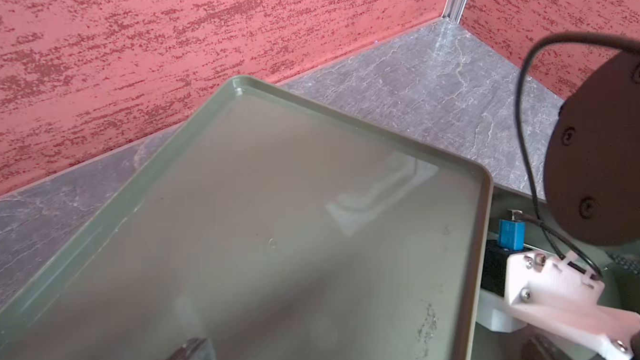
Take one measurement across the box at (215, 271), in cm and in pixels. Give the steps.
Actual size ≈ 20.9 cm
Edges: (55, 255), (479, 299)
Apparent size = √((479 - 55)² + (299 - 255)²) = 426 px
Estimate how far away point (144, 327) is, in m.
0.146
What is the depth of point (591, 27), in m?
0.599
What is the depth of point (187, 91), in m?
0.482
